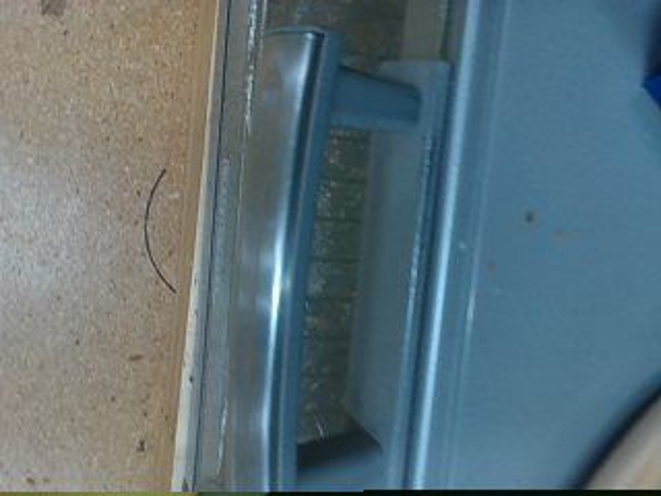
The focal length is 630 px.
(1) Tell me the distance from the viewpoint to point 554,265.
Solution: Roughly 18.8 centimetres.
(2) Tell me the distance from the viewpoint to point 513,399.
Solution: Roughly 19.0 centimetres.
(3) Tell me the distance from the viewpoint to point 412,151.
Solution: Roughly 17.5 centimetres.
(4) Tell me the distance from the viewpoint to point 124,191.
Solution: Roughly 37.7 centimetres.
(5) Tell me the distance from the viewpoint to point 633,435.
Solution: Roughly 19.7 centimetres.
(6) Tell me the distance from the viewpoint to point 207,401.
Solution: Roughly 33.4 centimetres.
